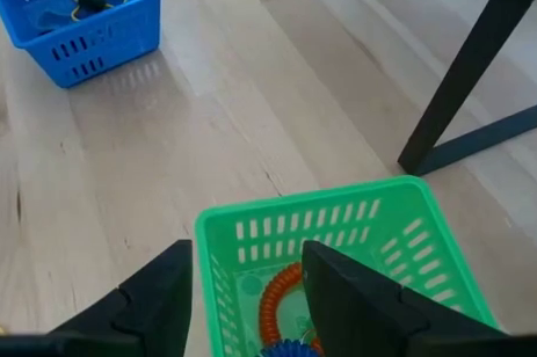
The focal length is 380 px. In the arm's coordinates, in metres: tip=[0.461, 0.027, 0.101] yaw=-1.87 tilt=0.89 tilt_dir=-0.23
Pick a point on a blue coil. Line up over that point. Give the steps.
Blue coil: pixel (289, 354)
Where the gripper would land: (254, 328)
Offset right in the image ≈ 0.015 m
Offset up in the image ≈ -0.016 m
Image right, in the arm's axes = (cos(yaw), sin(yaw)) = (cos(-1.87), sin(-1.87)) = (-0.295, -0.956)
Image up, in the arm's axes = (-sin(yaw), cos(yaw)) = (0.956, -0.295)
Move = offset right × image right + offset up × image up = 0.015 × (-0.295, -0.956) + (-0.016) × (0.956, -0.295) = (-0.020, -0.010) m
Target = tip + move = (0.461, 0.027) + (-0.020, -0.010) = (0.441, 0.017) m
Length of the move = √((-0.020)² + (-0.010)²) = 0.022 m
Already lined up (within 0.02 m)? 0.022 ≥ 0.02, so no
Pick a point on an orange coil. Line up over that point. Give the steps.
Orange coil: pixel (282, 293)
Where the gripper would land: (254, 328)
Offset right in the image ≈ 0.016 m
Offset up in the image ≈ 0.016 m
Image right, in the arm's axes = (cos(yaw), sin(yaw)) = (cos(-1.87), sin(-1.87)) = (-0.295, -0.956)
Image up, in the arm's axes = (-sin(yaw), cos(yaw)) = (0.956, -0.295)
Move = offset right × image right + offset up × image up = 0.016 × (-0.295, -0.956) + 0.016 × (0.956, -0.295) = (0.011, -0.020) m
Target = tip + move = (0.461, 0.027) + (0.011, -0.020) = (0.472, 0.007) m
Length of the move = √(0.011² + (-0.020)²) = 0.023 m
Already lined up (within 0.02 m)? 0.023 ≥ 0.02, so no
